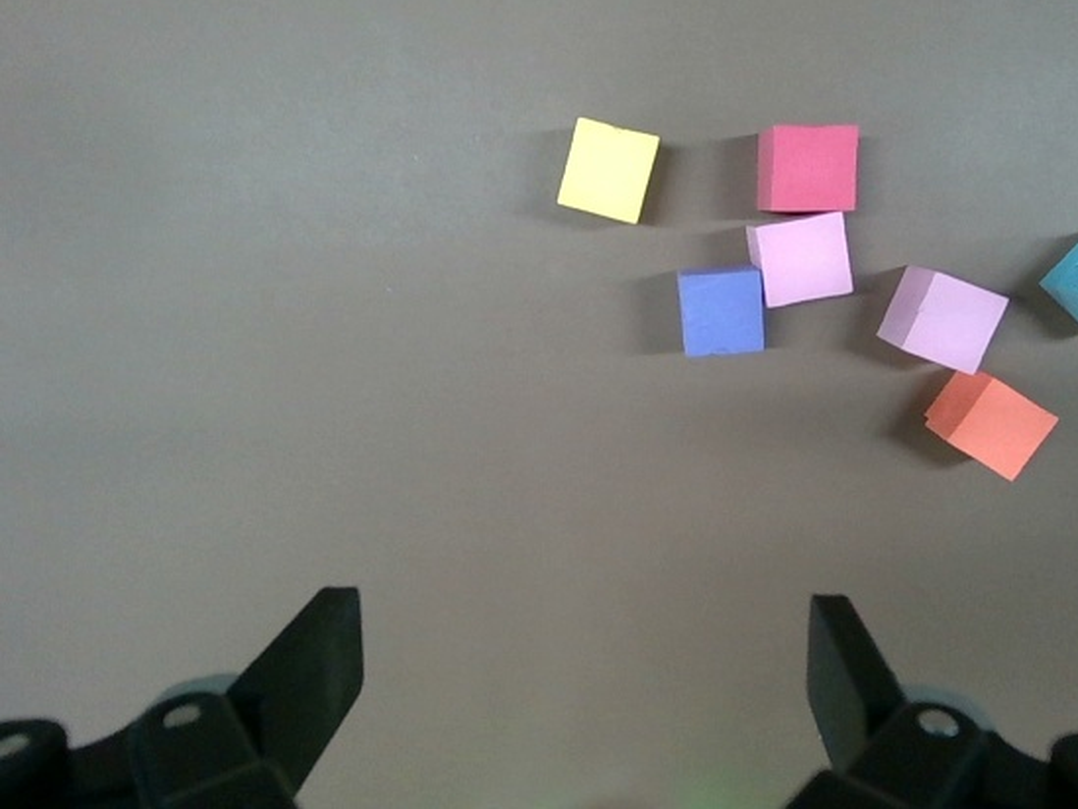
Prompt: Does the left side of the frame lie nearer to the orange block at pixel (x=978, y=415) than the right side does?
Response: No

Prompt: To set a cup down right next to the orange block at pixel (x=978, y=415), which side of the image should it go on, left or right?
Response: Right

